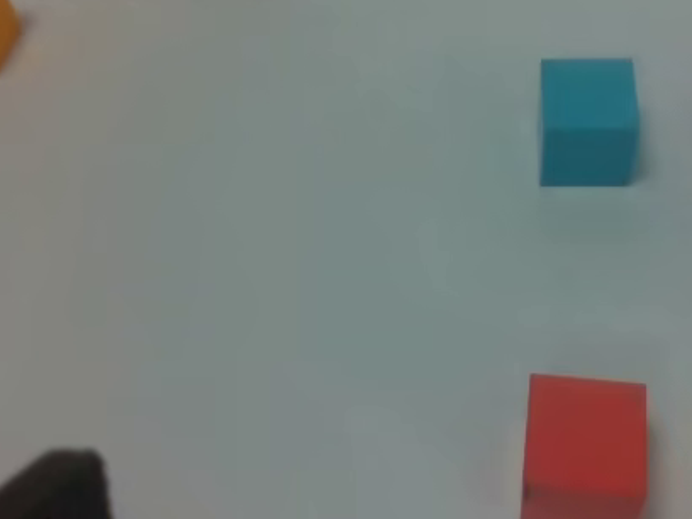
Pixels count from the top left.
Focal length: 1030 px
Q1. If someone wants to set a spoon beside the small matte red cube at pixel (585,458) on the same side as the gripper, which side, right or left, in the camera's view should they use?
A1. Left

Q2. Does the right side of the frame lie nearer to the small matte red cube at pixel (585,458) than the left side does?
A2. Yes

